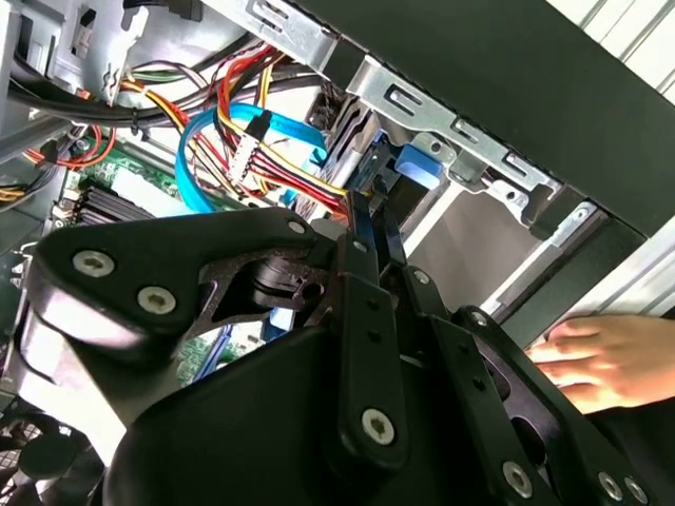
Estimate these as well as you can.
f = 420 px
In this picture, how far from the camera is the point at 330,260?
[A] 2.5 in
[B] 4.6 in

B

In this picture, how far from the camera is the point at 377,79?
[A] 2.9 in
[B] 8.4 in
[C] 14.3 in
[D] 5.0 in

D

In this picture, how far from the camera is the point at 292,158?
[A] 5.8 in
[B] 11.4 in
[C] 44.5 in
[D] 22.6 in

B

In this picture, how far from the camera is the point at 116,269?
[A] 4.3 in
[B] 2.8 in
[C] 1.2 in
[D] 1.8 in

B

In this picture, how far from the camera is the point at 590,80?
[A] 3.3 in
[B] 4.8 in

B

